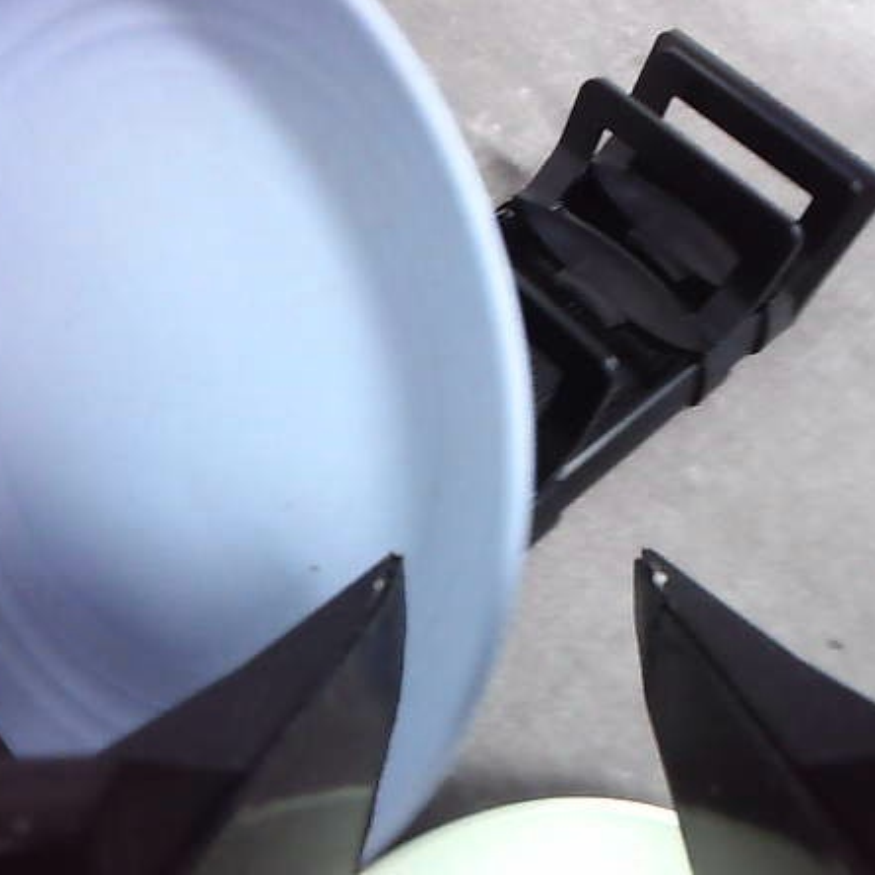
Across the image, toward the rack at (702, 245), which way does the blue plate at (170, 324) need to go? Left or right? right
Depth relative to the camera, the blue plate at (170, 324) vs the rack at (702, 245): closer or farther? closer
